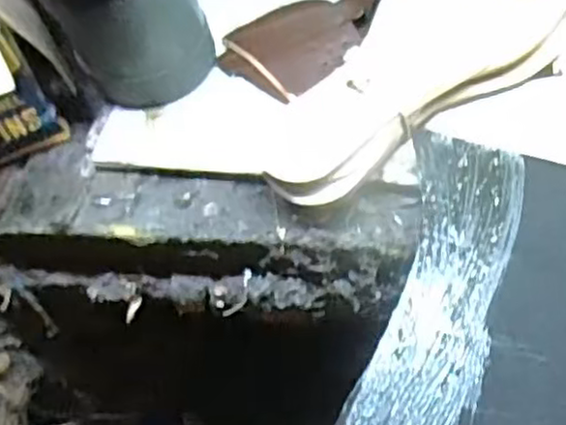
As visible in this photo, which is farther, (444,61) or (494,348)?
(444,61)

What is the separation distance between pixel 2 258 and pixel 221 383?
37.4 cm

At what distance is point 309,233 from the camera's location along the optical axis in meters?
0.452

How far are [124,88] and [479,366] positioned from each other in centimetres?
30.7

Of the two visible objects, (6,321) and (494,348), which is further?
(6,321)

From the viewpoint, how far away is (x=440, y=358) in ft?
1.180

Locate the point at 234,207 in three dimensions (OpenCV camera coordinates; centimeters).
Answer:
(-2.8, -0.2, 47.7)

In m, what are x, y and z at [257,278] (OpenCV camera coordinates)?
(-0.014, 0.045, 0.476)

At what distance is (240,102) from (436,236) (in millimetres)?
184

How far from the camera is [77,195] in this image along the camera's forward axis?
0.503 meters

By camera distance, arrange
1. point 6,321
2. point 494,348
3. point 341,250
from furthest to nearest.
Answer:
1. point 6,321
2. point 341,250
3. point 494,348

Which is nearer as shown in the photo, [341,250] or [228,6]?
[341,250]

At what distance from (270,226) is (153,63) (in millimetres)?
139

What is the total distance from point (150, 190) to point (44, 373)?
7.18 inches

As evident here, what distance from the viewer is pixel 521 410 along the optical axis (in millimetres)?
337

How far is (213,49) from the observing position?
541 mm

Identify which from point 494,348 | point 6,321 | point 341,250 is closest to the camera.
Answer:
point 494,348

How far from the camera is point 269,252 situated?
46.1cm

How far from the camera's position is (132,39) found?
0.493 m

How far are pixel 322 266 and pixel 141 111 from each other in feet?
0.568

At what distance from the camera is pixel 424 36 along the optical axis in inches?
18.71

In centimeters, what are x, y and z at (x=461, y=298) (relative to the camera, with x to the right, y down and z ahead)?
(10.1, 4.8, 37.5)

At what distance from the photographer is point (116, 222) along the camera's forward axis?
1.597ft
